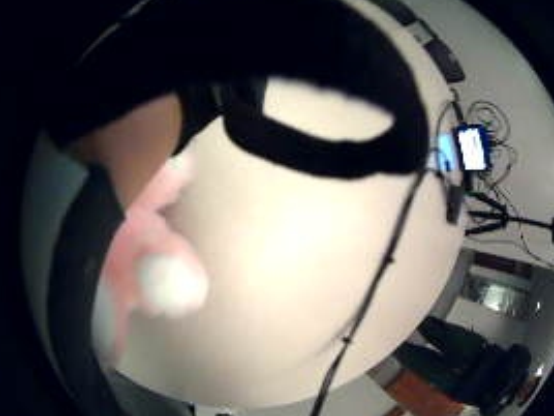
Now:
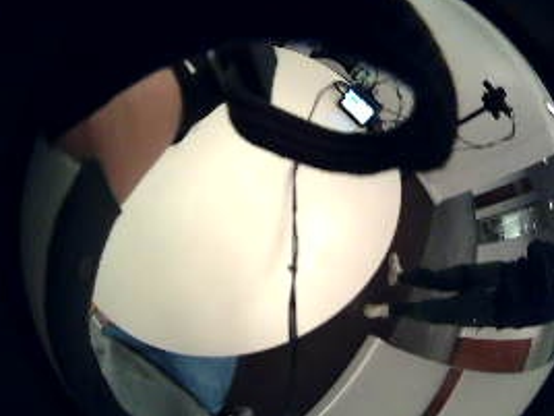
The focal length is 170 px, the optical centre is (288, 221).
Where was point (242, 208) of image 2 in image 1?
[345, 266]
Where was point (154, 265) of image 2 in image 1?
[160, 336]
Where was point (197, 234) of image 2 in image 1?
[256, 307]
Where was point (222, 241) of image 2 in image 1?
[300, 321]
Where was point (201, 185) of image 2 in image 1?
[281, 199]
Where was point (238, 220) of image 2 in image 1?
[336, 290]
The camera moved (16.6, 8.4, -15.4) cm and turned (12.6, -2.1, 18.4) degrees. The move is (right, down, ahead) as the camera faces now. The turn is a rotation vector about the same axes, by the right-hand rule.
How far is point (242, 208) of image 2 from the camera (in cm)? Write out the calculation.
Same point in image 1: (345, 266)
Lens distortion: small
Corrected for the turn = (345, 266) rotated by (-12.6, 2.1, -18.4) degrees = (375, 285)
Disparity in x = 375 − 242 = 133 px
Pixels from centre = 375 − 288 = 87 px
Depth = (focal length × move right − pixels from centre × move ahead) / disparity = (170 × 16.6 − 87 × (-15.4)) / 133 = (2822 − (-1339.8)) / 133 = 4161.8 / 133 = 31.3 cm
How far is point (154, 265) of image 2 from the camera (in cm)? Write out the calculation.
Same point in image 1: (160, 336)
Lens distortion: too large to triangulate
Depth ≈ 23.3 cm
